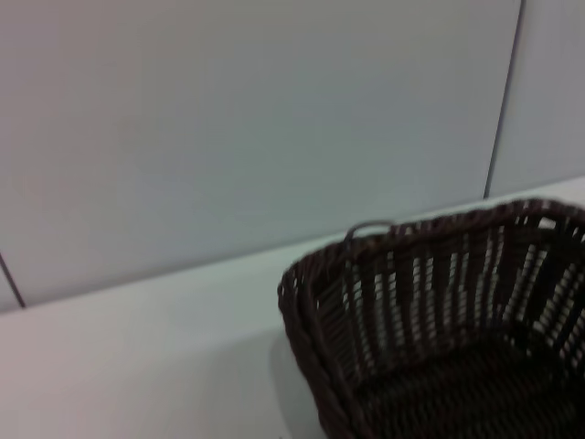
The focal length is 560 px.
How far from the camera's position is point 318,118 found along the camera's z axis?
0.556 metres

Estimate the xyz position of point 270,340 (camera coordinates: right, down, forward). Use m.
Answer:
(-0.015, 0.108, 0.507)

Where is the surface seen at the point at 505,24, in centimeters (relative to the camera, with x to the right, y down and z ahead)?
(22.0, -19.9, 56.6)

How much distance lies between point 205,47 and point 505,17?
30.4cm

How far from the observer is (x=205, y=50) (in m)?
0.483

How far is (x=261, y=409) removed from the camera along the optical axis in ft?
1.459

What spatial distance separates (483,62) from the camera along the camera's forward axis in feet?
1.912

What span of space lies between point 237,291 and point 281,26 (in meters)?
0.258

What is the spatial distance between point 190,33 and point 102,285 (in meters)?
0.274

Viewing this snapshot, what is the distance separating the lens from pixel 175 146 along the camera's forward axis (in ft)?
1.718

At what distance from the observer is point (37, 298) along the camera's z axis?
566 mm

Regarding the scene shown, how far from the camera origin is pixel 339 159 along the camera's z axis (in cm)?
59.1

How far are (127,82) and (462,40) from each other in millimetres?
327

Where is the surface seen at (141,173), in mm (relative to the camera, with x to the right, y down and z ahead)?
(-137, -46, 528)

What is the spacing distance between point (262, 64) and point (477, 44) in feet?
0.742

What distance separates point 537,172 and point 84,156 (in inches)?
20.80

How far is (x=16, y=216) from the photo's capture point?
1.686 ft

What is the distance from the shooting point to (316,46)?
51.3 centimetres
